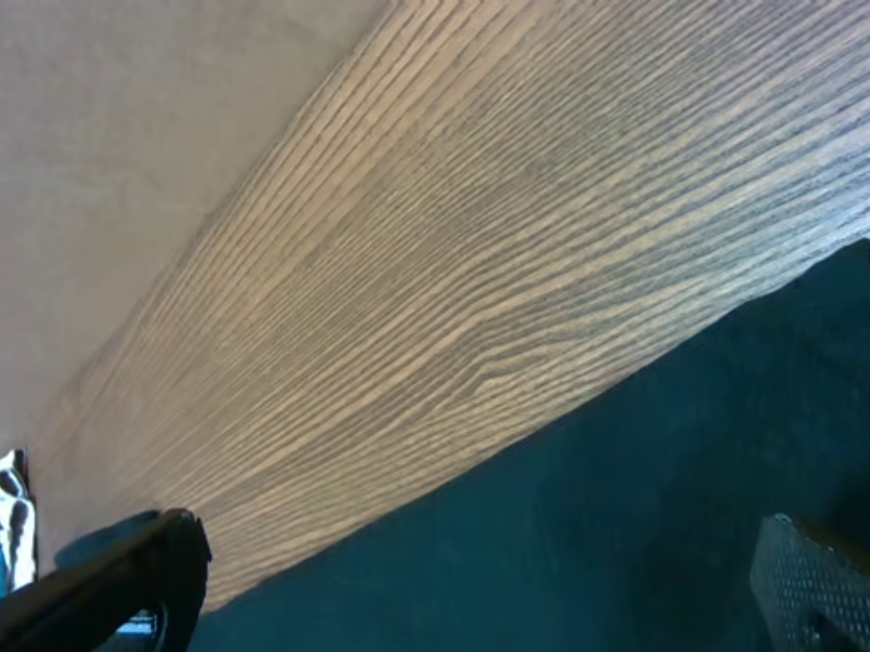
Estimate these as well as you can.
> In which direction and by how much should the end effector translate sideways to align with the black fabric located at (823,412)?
right 3.1 in
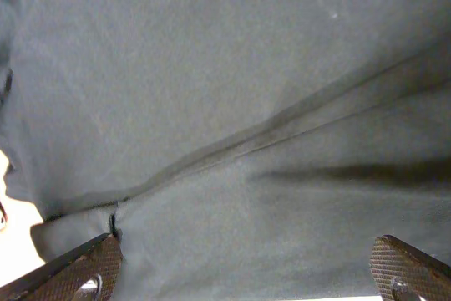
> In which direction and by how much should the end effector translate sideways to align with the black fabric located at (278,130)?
right 0.9 in
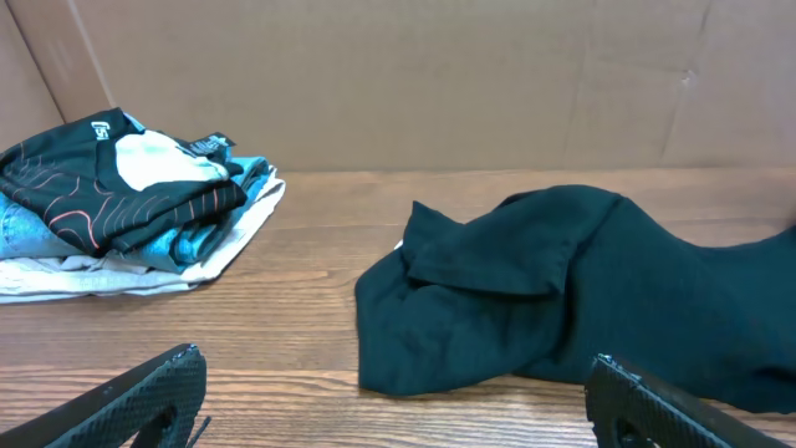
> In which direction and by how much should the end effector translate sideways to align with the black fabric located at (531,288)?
right 3.3 in
